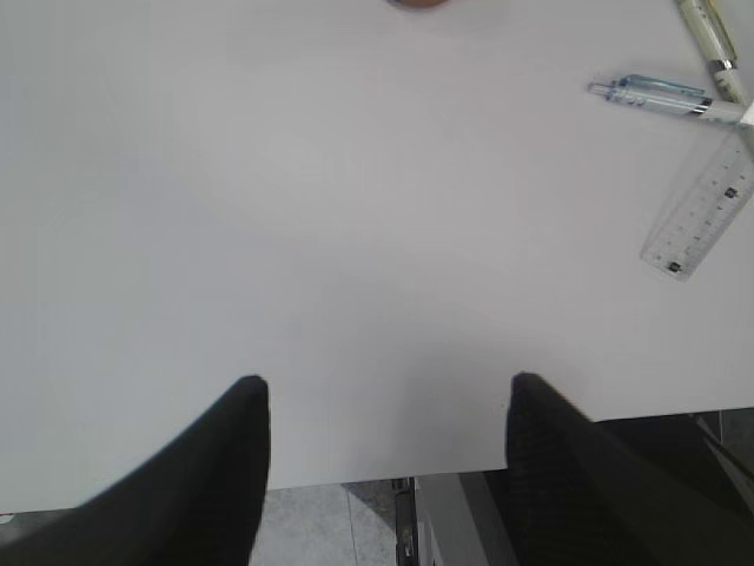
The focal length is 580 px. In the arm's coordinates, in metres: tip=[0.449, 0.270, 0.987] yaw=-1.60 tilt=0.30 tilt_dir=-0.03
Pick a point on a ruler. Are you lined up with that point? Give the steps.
Ruler: pixel (681, 242)
Spot straight below the gripper: (382, 291)
Gap right in the image ~ 0.172 m
Gap up in the image ~ 0.032 m
Image right, in the arm's axes = (cos(yaw), sin(yaw)) = (cos(-1.60), sin(-1.60)) = (-0.029, -1.000)
Image up, in the arm's axes = (-sin(yaw), cos(yaw)) = (1.000, -0.029)
Move = gap right * image right + gap up * image up = 0.172 * (-0.029, -1.000) + 0.032 * (1.000, -0.029) = (0.027, -0.173) m
New position = tip + move = (0.449, 0.270) + (0.027, -0.173) = (0.476, 0.097) m
Distance to move = sqrt(0.027**2 + (-0.173)**2) = 0.175 m
Lined up (within 0.02 m)? 0.175 >= 0.02, so no
